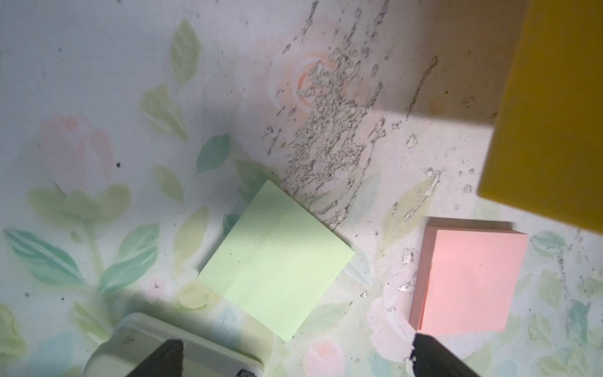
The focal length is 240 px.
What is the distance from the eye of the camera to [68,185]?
0.139m

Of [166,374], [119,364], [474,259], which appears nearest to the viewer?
[166,374]

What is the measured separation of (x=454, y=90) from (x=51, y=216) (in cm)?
26.5

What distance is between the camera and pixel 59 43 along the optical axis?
13.0 cm

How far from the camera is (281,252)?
0.158 metres

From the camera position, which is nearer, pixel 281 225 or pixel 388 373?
pixel 281 225

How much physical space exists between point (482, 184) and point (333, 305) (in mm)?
125

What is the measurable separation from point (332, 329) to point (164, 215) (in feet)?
0.468

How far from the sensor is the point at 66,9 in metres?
0.129

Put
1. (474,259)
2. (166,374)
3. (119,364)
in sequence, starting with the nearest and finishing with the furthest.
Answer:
(166,374), (119,364), (474,259)

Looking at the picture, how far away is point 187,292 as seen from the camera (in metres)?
0.158

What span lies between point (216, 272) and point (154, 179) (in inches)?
2.62

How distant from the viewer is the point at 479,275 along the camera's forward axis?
182 millimetres

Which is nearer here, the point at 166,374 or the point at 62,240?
the point at 166,374

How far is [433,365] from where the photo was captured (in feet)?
0.247

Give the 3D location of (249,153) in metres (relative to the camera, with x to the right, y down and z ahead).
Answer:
(-0.034, -0.020, 0.153)

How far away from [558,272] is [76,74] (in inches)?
14.71

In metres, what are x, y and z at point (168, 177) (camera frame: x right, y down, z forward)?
(-0.082, -0.006, 0.147)

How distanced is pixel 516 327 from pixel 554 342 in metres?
0.048

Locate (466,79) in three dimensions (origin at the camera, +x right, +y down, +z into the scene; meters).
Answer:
(0.110, -0.068, 0.168)

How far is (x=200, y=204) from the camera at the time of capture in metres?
0.153

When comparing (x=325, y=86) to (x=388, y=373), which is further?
(x=388, y=373)

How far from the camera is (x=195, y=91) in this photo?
0.471 feet
